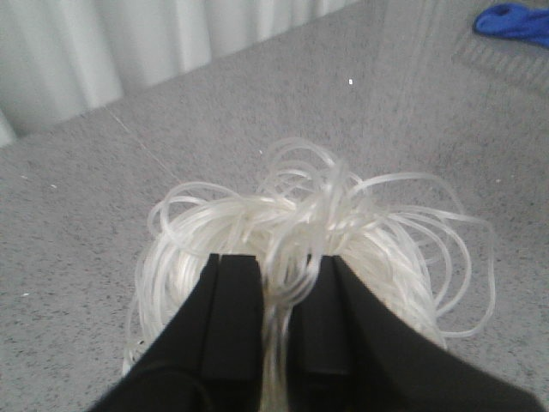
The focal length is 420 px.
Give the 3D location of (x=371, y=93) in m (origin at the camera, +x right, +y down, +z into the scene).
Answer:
(0.123, -0.118, 0.534)

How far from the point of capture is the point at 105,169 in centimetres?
43.6

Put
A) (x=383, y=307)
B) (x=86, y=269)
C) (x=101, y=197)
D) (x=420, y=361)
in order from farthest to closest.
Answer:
(x=101, y=197) → (x=86, y=269) → (x=383, y=307) → (x=420, y=361)

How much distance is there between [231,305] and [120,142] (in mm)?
418

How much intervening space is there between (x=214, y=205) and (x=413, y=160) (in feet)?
1.132

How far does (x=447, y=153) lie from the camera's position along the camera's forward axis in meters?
0.454

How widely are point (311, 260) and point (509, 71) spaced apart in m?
0.581

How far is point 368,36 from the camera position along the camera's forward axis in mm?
643

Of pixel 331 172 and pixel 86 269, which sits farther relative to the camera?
pixel 331 172

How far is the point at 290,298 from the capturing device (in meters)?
0.099

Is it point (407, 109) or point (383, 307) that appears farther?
point (407, 109)

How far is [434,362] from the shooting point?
69 millimetres

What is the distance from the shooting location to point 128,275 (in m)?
0.347

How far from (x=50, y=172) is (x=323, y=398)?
0.433 metres

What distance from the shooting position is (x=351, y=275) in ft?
0.337

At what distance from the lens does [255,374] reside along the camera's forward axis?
72 millimetres

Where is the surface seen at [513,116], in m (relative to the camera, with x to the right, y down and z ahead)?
(0.281, -0.083, 0.500)

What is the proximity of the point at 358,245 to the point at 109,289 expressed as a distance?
264 mm

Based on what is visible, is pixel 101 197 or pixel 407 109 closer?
pixel 101 197

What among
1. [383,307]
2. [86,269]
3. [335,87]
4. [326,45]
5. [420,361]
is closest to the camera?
[420,361]

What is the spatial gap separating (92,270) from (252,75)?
1.087 ft

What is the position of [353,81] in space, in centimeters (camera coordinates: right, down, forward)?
(10.4, -13.9, 55.6)

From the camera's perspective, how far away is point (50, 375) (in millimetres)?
290
